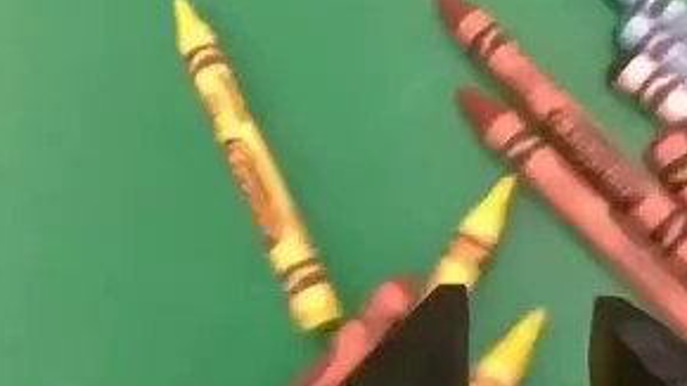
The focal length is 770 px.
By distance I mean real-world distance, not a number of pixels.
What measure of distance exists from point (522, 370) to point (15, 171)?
0.442 feet

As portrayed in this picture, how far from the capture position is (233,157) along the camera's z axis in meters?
0.185

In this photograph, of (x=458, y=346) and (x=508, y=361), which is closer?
(x=458, y=346)

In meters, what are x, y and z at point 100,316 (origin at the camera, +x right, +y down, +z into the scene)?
(-0.056, 0.029, 0.188)

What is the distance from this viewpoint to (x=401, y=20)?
19.3 cm

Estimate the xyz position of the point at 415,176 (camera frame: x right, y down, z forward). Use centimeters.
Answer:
(1.8, -0.4, 18.1)

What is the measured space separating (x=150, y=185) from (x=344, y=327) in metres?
0.062

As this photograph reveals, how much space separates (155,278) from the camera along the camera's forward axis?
7.41 inches

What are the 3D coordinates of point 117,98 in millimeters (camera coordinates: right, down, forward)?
(-56, -24, 205)

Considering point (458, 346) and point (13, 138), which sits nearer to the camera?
point (458, 346)

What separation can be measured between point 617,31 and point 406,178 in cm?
6.1

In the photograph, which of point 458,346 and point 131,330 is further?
point 131,330

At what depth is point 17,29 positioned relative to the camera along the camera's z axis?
0.217m

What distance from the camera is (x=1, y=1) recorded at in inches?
8.69

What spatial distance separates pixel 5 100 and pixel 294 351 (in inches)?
4.05

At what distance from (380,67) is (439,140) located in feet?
0.081

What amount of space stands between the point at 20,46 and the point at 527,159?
0.137 metres

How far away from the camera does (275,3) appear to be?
0.663 feet

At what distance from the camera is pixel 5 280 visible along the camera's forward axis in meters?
0.196

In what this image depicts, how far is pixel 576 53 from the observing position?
0.592 ft

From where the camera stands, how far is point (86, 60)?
0.210 meters
